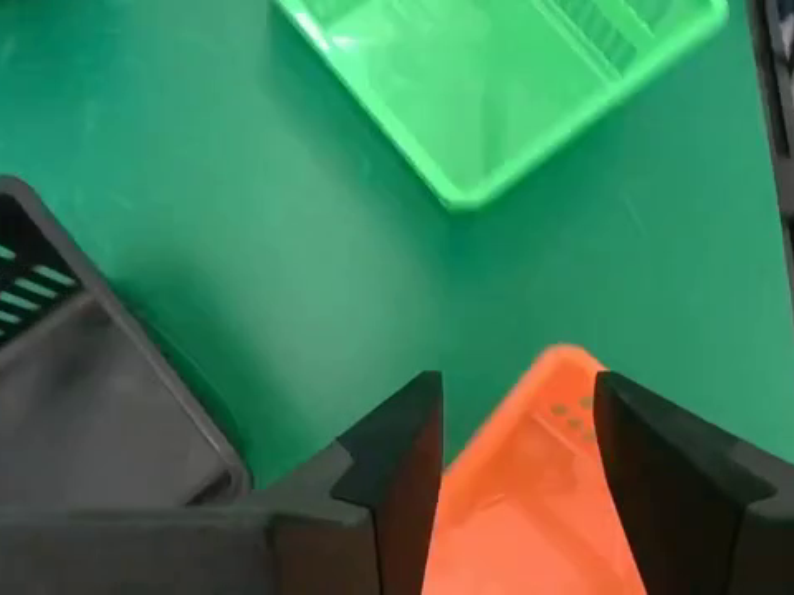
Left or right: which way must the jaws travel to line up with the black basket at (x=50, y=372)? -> left
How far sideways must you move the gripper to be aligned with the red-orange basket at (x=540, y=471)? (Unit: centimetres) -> 1.7 right
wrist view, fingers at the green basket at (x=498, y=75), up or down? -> up
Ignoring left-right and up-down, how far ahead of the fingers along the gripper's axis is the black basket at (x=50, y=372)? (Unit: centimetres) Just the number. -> 7.6
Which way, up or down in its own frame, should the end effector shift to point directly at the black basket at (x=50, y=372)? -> down
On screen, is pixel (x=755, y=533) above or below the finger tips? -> below
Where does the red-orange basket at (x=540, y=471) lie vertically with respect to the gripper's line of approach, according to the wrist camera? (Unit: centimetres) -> 7.7 down
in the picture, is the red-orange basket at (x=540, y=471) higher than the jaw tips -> no
